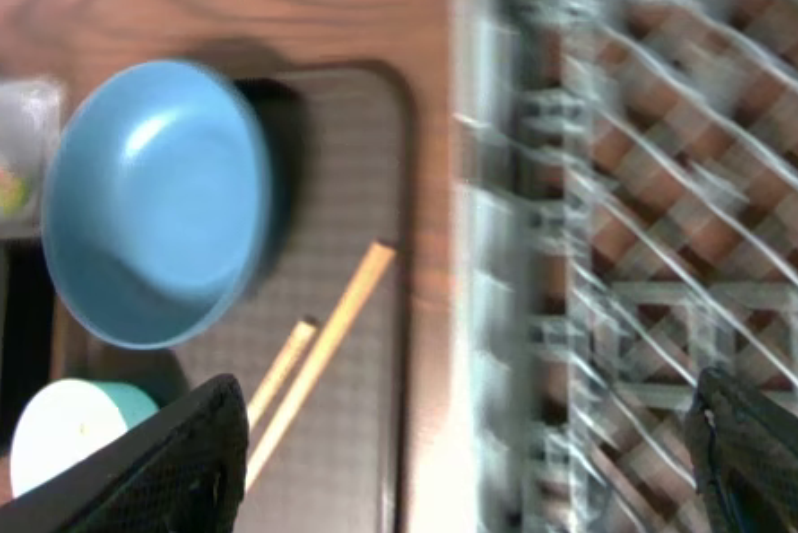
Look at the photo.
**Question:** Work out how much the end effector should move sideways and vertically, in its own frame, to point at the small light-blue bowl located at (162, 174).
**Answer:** 234 millimeters to the left, 92 millimeters down.

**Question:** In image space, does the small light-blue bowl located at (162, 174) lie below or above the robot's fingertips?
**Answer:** Above.

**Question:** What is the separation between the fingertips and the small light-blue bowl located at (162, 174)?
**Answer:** 433 millimeters.

